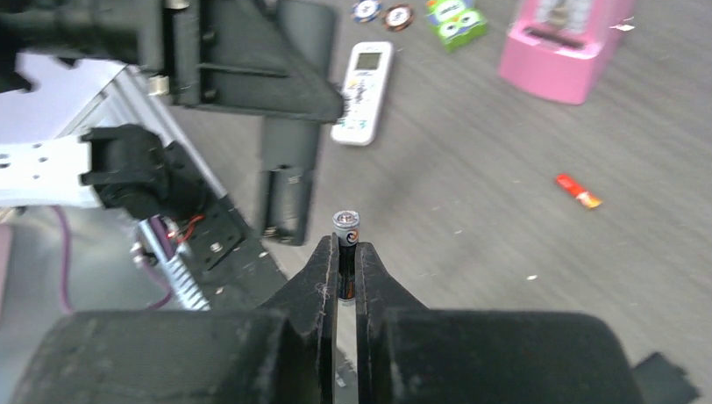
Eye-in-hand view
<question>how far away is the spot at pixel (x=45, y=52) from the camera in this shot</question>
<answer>Around 229 mm.</answer>
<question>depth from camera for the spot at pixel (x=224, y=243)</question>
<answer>Close to 469 mm.</answer>
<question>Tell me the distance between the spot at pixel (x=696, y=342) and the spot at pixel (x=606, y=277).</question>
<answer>It comes to 77 mm.</answer>
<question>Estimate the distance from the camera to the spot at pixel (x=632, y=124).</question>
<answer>Somewhere near 363 mm.</answer>
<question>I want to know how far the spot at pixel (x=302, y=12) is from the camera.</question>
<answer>Estimated at 210 mm.</answer>
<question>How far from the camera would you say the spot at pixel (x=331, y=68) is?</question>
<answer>The spot at pixel (x=331, y=68) sits about 223 mm away.</answer>
